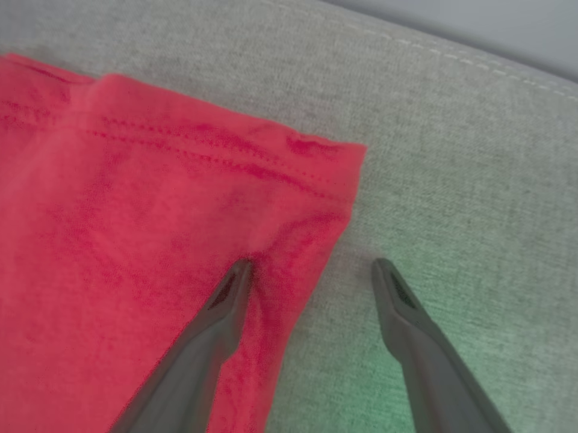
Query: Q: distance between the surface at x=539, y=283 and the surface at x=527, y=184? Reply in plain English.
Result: I get 4.2 centimeters.
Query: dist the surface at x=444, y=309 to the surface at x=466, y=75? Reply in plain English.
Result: That's roughly 10.0 centimeters.
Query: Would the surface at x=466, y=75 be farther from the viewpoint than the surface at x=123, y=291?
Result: yes
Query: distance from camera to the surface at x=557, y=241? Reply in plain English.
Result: 11.7 centimeters or so.
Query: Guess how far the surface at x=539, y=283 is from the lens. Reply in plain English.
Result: Close to 11.5 centimeters.
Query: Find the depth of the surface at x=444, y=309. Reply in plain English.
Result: The surface at x=444, y=309 sits about 11.4 centimeters away.
